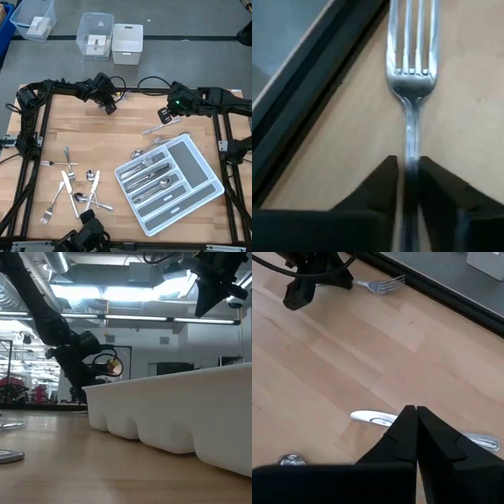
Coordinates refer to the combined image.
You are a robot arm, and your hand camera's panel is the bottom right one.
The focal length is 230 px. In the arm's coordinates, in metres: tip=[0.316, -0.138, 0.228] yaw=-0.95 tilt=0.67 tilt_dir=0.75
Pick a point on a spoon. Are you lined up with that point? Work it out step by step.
Spoon: at (374, 419)
Where the gripper would land if lowered vertically: (418, 438)
Error right in the image ≈ -0.063 m
Error up in the image ≈ 0.029 m
Image right, in the arm's axes = (cos(yaw), sin(yaw)) = (cos(-0.95), sin(-0.95)) = (0.582, -0.813)
Image up, in the arm's axes = (-sin(yaw), cos(yaw)) = (0.813, 0.582)
Move = error right * image right + error up * image up = -0.063 * (0.582, -0.813) + 0.029 * (0.813, 0.582) = (-0.013, 0.068) m
New position = tip + move = (0.316, -0.138) + (-0.013, 0.068) = (0.303, -0.070) m
Distance to move = sqrt((-0.013)^2 + 0.068^2) = 0.069 m
Lined up (within 0.02 m)? 0.069 >= 0.02, so no
